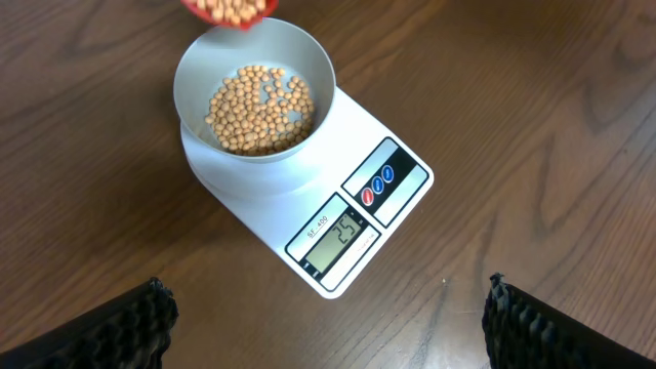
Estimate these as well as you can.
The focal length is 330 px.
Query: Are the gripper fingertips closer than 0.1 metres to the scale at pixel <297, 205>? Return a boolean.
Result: False
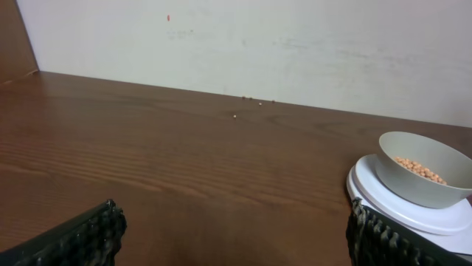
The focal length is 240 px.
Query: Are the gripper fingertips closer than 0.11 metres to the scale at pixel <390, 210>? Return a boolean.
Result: False
